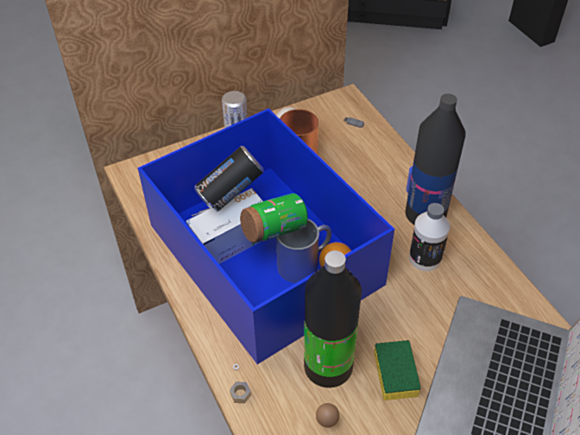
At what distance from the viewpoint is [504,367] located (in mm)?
1274

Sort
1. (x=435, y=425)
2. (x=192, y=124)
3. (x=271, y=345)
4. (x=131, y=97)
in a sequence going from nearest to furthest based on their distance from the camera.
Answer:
(x=435, y=425)
(x=271, y=345)
(x=131, y=97)
(x=192, y=124)

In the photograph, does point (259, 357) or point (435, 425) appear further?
point (259, 357)

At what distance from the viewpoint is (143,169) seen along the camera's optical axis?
54.76 inches

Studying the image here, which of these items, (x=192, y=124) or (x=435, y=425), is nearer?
(x=435, y=425)

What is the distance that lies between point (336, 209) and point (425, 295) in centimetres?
24.1

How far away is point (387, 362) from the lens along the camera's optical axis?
1.260m

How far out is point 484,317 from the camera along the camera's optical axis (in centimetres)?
134.5

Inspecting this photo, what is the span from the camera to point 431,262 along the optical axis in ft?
4.627

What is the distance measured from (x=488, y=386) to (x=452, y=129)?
0.461 meters

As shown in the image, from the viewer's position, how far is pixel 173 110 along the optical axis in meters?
1.697

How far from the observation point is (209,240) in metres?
1.358

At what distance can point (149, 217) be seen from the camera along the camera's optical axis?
1.487 m

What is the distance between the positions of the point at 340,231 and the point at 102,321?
39.01 inches

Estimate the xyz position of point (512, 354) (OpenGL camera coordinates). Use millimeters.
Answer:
(399, -246, -1291)

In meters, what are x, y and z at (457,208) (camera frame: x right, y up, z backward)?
(0.357, 0.019, -1.540)

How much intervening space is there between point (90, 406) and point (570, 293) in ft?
4.738
